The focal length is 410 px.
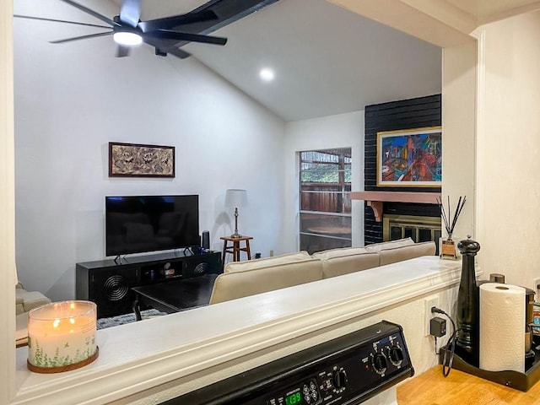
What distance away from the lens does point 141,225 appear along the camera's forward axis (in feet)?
16.9

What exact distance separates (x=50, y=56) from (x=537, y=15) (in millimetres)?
4607

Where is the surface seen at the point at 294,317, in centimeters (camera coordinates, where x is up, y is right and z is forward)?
(-28, 6, 103)

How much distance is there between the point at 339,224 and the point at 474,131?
15.3 ft

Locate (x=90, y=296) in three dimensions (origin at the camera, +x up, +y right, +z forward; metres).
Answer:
(-1.03, -1.96, 4.54)

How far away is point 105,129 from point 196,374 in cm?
475

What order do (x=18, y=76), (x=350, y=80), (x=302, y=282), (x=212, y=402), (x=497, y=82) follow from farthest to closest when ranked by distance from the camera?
(x=350, y=80) → (x=18, y=76) → (x=302, y=282) → (x=497, y=82) → (x=212, y=402)

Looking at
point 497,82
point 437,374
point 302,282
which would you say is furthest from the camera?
point 302,282

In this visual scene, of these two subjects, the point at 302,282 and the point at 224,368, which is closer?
the point at 224,368

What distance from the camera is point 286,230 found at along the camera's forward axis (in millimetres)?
7125

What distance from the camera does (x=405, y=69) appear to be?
4637mm

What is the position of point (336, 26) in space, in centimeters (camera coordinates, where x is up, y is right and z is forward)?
(183, 69, 432)

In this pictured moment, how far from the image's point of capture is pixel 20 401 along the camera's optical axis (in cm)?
65

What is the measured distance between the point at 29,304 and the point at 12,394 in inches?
128

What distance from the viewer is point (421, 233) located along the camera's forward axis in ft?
16.7

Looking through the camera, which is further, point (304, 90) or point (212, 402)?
point (304, 90)

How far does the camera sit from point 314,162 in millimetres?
6770

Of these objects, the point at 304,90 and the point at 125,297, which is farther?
the point at 304,90

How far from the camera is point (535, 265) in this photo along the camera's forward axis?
85.1 inches

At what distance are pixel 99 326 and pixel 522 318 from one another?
408 cm

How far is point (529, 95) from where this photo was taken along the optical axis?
2.06 m

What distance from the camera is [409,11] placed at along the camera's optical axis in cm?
143

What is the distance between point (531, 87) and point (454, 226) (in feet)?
3.01
